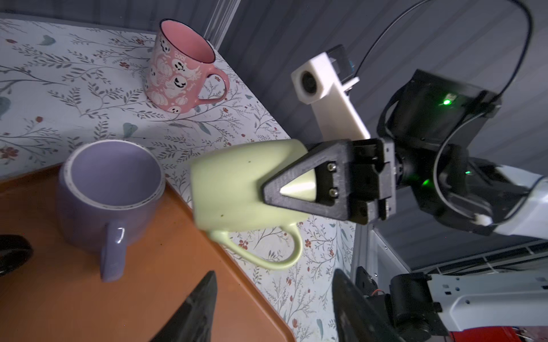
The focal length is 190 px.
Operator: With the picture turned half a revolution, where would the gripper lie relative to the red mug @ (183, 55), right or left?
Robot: left
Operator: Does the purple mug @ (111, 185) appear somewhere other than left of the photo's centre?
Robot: no
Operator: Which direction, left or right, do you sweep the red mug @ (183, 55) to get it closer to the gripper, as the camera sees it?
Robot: right
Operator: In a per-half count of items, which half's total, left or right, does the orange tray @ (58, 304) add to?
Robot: left
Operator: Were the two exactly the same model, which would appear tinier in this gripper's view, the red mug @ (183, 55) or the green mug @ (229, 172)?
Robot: the red mug
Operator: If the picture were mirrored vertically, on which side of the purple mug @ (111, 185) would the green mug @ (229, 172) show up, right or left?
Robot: right
